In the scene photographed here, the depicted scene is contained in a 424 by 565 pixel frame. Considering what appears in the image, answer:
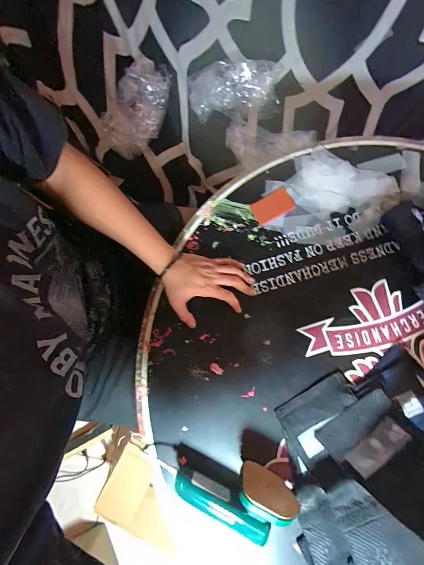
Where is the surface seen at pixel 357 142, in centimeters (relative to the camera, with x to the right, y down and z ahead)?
(33.1, -32.0, 58.4)

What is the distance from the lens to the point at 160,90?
880 mm

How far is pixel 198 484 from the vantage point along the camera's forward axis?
406mm

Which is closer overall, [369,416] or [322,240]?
[369,416]

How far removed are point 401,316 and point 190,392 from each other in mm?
427

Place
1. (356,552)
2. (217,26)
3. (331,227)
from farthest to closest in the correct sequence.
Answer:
(217,26) → (331,227) → (356,552)

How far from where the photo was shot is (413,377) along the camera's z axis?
469 millimetres

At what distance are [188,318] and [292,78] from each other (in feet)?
3.035

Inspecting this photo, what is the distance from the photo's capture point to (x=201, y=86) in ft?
2.876

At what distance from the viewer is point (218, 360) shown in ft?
1.590

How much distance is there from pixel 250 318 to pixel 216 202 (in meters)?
0.257

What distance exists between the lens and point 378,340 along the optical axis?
19.11 inches

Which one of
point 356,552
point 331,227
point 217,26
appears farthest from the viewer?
point 217,26

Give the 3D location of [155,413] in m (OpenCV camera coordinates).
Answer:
(-0.103, 0.239, 0.466)

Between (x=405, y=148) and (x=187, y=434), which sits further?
(x=405, y=148)

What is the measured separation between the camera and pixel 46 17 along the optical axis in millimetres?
821

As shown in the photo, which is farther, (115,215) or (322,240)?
(322,240)

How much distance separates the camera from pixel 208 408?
463 mm

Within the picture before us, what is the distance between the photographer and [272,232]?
1.763 ft

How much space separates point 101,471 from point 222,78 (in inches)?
55.48

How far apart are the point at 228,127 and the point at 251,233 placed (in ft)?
1.715

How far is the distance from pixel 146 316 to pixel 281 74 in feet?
3.057

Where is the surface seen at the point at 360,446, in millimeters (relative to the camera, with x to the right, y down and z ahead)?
(244, 270, 421)
